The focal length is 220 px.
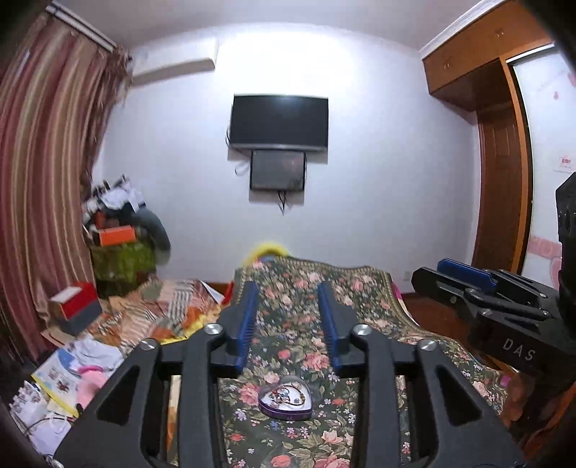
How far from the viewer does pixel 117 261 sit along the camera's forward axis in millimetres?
1227

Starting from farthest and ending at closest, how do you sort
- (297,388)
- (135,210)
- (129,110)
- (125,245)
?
(129,110) → (135,210) → (125,245) → (297,388)

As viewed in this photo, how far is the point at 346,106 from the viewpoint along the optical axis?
156.1 cm

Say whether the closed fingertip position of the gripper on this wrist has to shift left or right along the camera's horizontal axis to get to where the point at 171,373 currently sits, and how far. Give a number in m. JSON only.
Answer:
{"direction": "left", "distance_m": 0.048}

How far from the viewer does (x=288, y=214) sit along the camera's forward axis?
1702 mm

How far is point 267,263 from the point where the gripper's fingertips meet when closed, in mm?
863

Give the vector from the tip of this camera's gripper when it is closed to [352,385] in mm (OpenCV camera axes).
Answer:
(133, 289, 240)

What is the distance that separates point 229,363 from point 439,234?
7.453 ft

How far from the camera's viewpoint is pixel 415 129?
5.288 ft

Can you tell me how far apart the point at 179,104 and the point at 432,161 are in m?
2.324

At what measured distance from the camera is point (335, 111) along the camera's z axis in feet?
5.143

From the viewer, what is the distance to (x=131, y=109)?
4.765 feet

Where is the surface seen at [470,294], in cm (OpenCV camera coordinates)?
(10.4, 3.6, 9.2)

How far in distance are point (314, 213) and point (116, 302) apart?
4.807 ft

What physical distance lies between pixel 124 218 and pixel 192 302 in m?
0.858

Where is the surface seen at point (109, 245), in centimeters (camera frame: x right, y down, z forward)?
(-128.2, 9.8, 118.6)

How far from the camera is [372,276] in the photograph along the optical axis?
1018 millimetres

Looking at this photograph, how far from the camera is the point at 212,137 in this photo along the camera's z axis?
1564mm

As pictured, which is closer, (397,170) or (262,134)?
(262,134)

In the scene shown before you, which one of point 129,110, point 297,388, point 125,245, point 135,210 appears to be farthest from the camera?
point 129,110

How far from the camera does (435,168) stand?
168.0 cm

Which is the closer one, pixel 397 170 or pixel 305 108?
pixel 305 108

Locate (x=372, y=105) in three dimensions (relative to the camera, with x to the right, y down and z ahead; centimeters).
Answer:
(70.2, -107.2, 156.5)

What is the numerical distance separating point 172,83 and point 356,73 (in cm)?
162.9

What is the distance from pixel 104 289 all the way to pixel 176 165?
47.29 inches

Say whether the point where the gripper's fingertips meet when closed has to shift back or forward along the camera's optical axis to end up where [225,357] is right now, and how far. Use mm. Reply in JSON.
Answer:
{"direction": "back", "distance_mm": 57}
